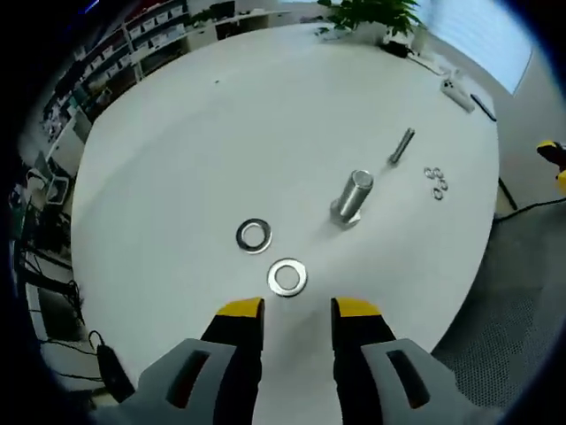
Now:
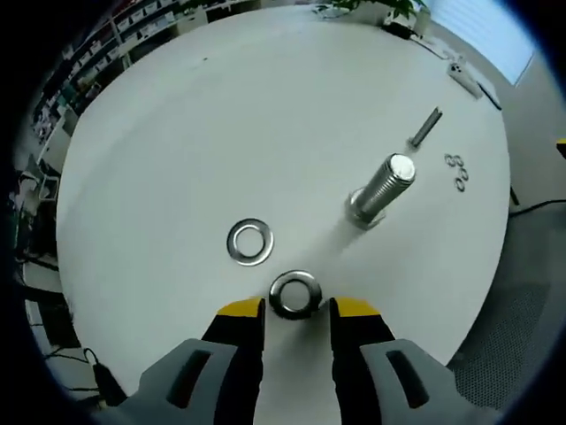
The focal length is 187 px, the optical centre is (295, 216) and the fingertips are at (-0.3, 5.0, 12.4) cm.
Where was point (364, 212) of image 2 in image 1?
[341, 214]
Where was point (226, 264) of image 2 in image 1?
[234, 253]
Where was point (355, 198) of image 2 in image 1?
[335, 204]
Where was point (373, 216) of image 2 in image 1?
[349, 218]
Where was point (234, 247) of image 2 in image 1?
[242, 240]
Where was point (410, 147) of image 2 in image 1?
[390, 164]
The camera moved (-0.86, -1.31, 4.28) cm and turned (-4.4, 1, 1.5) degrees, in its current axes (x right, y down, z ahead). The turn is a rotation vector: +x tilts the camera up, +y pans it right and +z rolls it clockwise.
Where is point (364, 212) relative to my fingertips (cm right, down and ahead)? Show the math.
Match in image 1: (341, 214)
Lens distortion: too large to triangulate
Estimated depth ~ 13.0 cm
Right of the camera ~ 5.1 cm
Down from the camera ~ -0.3 cm
From the fingertips = (right, down, depth) - fingertips = (5.1, -0.3, 13.0) - (-0.3, 5.0, 12.4) = (5.4, -5.3, 0.6) cm
Between the fingers? no
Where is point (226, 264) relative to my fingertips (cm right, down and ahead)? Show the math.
Match in image 1: (234, 253)
Lens distortion: small
Without the rotation = (234, 253) rotated by (4.4, -1, -1.5) degrees = (232, 240)
Parallax in y = 240 - 264 = -24 px
Pixels from centre = 240 - 216 = 24 px
Depth = (focal length * move down - pixels from centre * move ahead) / parallax = (187 * (-1.31) - 24 * 4.28) / (-24) = (-244.97 - 102.72) / (-24) = -347.69 / (-24) = 14.5 cm
Right of the camera ~ -5.7 cm
Down from the camera ~ 4.0 cm
From the fingertips = (right, down, depth) - fingertips = (-5.7, 4.0, 14.5) - (-0.3, 5.0, 12.4) = (-5.4, -1.0, 2.1) cm
Between the fingers? no
